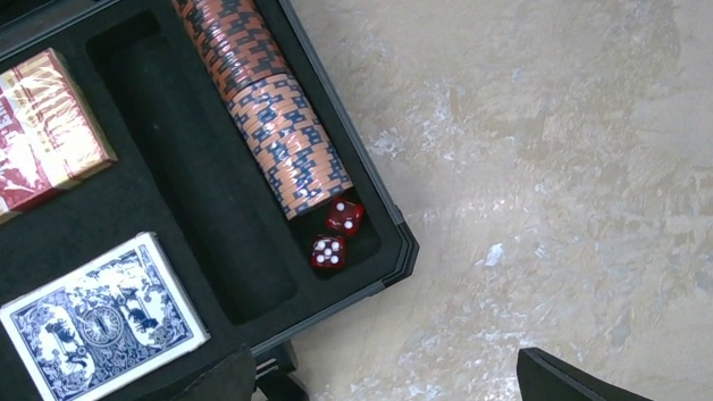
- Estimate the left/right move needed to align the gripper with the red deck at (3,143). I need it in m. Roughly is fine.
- It's 0.20 metres to the left.
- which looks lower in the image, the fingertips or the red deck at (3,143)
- The fingertips are lower in the image.
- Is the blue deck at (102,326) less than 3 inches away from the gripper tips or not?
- No
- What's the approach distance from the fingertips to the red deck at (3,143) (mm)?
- Close to 137 millimetres.
